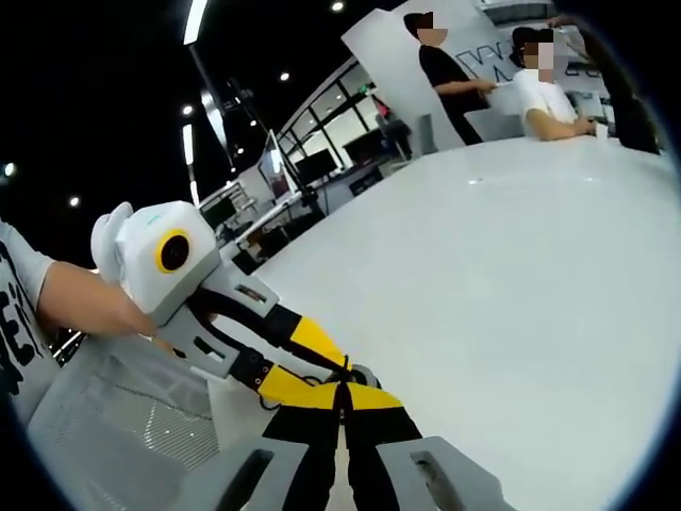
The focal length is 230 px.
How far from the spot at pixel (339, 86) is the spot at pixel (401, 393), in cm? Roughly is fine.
About 325 cm, straight-line.
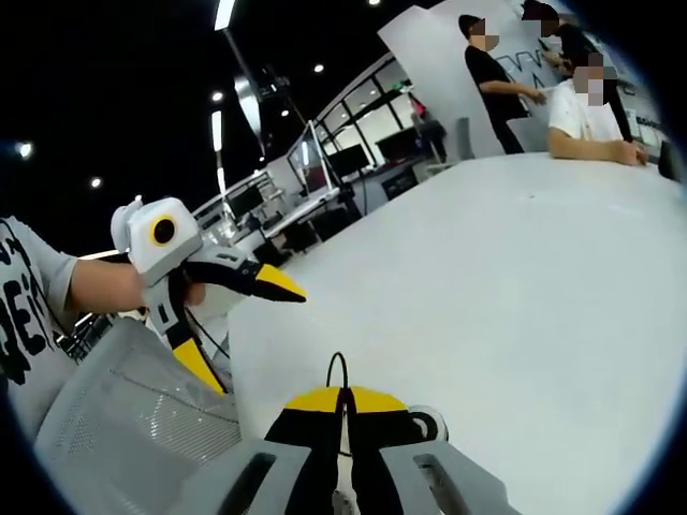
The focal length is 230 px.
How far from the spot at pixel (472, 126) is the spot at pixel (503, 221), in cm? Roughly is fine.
About 157 cm, straight-line.
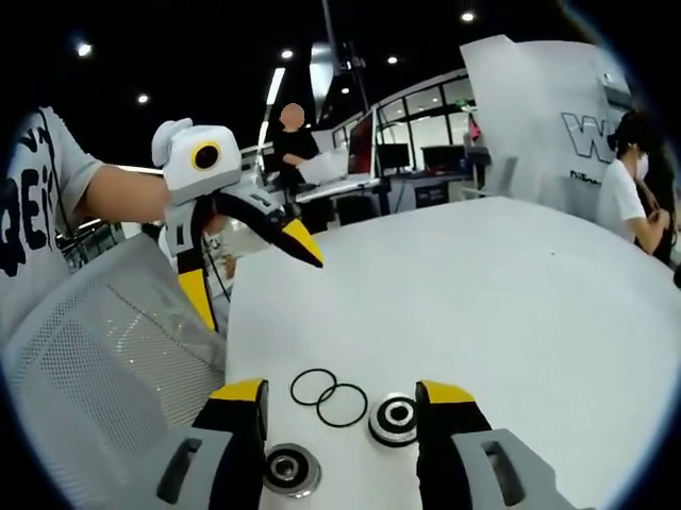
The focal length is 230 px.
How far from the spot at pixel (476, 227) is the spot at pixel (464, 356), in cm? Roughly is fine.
About 37 cm, straight-line.
